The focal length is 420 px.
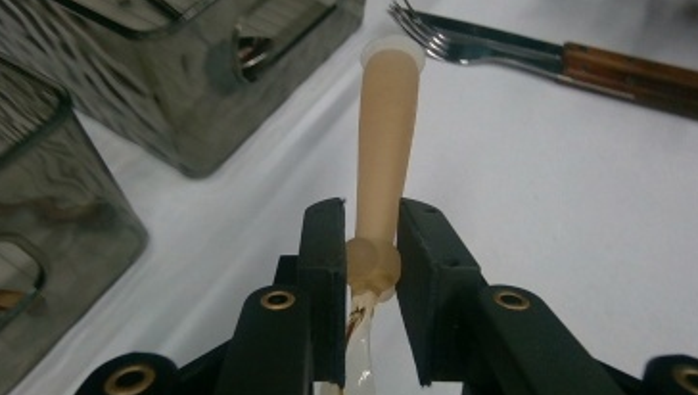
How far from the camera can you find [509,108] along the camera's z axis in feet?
0.760

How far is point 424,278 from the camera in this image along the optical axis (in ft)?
0.254

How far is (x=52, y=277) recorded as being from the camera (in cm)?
12.7

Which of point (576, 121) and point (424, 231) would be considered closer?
point (424, 231)

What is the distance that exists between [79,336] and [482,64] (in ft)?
0.797

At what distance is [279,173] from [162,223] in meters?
0.056

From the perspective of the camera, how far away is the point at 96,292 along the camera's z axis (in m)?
0.151

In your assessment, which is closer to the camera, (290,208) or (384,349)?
(384,349)

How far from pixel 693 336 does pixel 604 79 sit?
5.47 inches

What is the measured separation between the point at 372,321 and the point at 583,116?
0.550ft

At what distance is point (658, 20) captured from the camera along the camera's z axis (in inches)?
11.41

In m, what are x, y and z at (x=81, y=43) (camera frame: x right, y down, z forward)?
(-0.095, -0.055, 0.144)

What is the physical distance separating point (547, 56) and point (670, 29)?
0.107m

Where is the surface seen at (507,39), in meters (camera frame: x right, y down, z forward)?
(0.095, -0.095, 0.255)

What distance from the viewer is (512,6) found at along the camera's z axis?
0.285m

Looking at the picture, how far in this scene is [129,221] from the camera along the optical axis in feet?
0.494

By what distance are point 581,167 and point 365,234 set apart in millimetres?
167

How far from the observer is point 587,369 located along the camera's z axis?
5.3cm

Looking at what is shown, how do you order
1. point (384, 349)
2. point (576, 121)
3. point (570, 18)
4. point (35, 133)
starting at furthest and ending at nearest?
point (570, 18) → point (576, 121) → point (384, 349) → point (35, 133)

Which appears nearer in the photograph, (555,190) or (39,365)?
(39,365)

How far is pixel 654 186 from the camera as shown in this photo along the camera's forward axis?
21.1 cm

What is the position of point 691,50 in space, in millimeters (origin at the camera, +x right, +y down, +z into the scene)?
(216, -93, 273)

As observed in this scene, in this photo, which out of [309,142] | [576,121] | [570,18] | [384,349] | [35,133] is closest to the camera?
[35,133]
